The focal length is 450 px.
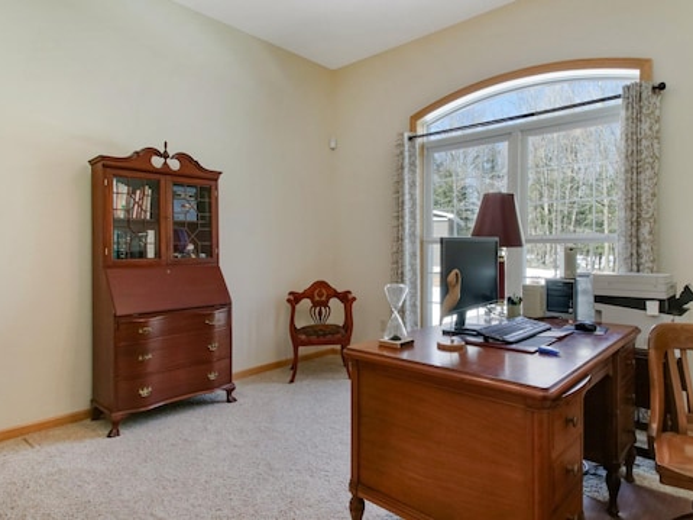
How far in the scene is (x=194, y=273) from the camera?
352 cm

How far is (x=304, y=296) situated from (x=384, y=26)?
251cm

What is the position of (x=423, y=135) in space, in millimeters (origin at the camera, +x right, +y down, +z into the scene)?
(712, -1142, 4064)

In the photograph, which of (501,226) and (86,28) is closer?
(501,226)

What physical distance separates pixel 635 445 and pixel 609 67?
2432mm

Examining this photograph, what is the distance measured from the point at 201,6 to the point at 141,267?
2155 millimetres

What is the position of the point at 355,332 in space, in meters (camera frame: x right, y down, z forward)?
(0.11, 0.77, 4.80)

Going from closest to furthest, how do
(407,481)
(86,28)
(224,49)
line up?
1. (407,481)
2. (86,28)
3. (224,49)

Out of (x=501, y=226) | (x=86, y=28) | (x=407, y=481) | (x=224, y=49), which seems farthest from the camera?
(x=224, y=49)

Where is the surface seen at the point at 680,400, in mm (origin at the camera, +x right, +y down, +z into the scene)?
(1382, 581, 1732)

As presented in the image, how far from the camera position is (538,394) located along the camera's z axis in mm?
1220

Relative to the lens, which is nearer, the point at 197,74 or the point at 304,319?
the point at 197,74

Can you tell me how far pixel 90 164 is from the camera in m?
3.27

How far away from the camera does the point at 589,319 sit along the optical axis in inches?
89.3

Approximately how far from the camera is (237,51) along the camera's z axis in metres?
4.10

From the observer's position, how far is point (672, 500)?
2.01m

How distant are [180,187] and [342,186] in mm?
1836

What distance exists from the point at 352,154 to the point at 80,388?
10.2ft

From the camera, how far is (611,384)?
1906mm

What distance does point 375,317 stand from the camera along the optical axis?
457cm

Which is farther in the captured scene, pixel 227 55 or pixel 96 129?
pixel 227 55

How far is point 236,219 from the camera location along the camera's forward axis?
4.12 meters

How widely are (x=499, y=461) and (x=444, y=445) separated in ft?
0.65
